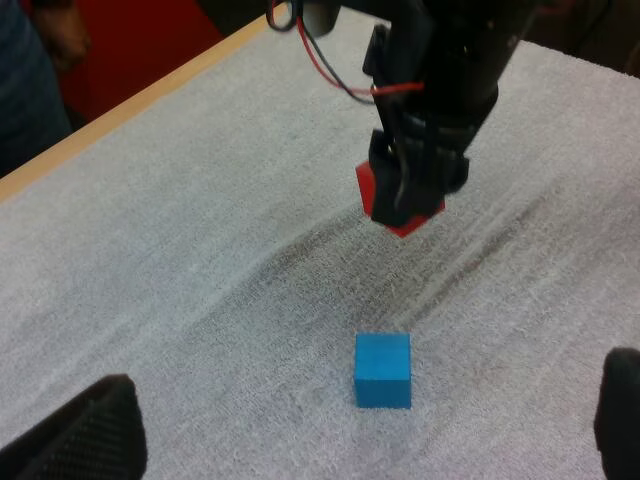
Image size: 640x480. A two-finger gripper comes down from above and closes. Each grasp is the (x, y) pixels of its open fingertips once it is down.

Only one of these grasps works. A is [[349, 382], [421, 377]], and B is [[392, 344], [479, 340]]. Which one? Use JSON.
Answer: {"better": "A", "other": "finger_hits_object"}

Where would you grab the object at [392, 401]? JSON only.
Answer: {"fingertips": [[344, 376], [426, 378]]}

